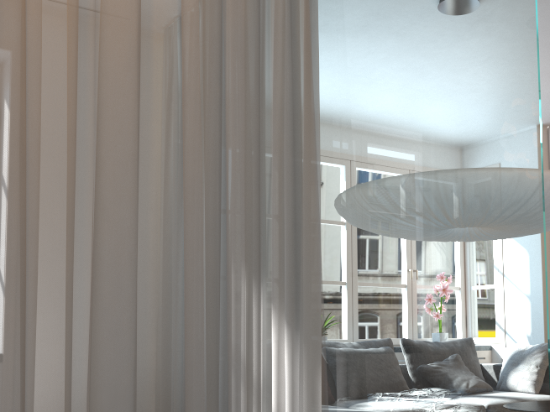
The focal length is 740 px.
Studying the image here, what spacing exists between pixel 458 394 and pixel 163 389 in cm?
124

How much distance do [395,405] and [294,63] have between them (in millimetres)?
1423

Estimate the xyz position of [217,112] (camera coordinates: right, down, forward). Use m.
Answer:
(-0.12, -0.20, 1.63)

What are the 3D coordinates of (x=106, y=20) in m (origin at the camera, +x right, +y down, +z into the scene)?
(-0.33, -0.36, 1.55)

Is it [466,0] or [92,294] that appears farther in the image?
[466,0]

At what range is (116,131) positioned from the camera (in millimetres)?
1509

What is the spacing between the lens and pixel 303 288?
1735mm

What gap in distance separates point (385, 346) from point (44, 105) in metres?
1.70

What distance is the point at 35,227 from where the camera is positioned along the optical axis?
1413 millimetres

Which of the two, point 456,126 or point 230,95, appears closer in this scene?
point 230,95

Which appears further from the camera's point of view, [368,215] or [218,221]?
[368,215]

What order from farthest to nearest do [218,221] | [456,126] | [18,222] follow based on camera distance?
[456,126], [218,221], [18,222]

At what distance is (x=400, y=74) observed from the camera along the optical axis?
9.34 ft

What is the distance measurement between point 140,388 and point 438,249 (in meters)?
1.36

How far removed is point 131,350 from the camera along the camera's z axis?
4.75 ft

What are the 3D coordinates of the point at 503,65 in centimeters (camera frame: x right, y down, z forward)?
(73, -45, 239)

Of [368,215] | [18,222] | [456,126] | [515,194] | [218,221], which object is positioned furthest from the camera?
[368,215]

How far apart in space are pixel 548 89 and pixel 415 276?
3642 millimetres

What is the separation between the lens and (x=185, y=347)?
1.52 meters

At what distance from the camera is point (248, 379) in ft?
5.13

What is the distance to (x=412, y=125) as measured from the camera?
2.75 meters

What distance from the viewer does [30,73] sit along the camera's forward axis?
147 centimetres

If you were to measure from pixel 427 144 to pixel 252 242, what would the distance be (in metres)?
1.23
